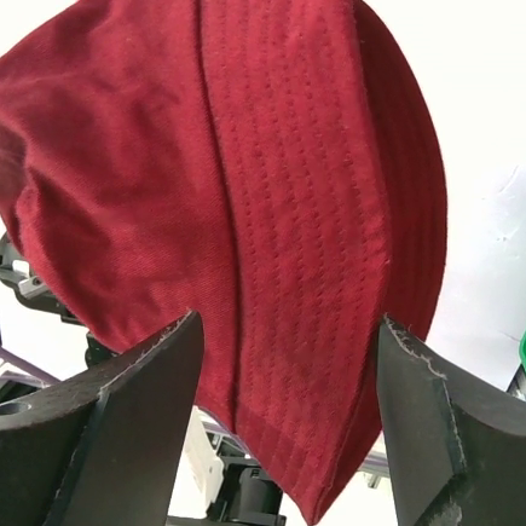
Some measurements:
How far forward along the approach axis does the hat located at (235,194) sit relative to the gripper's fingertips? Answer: Around 0.031m to go.
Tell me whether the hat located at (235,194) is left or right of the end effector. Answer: Left!
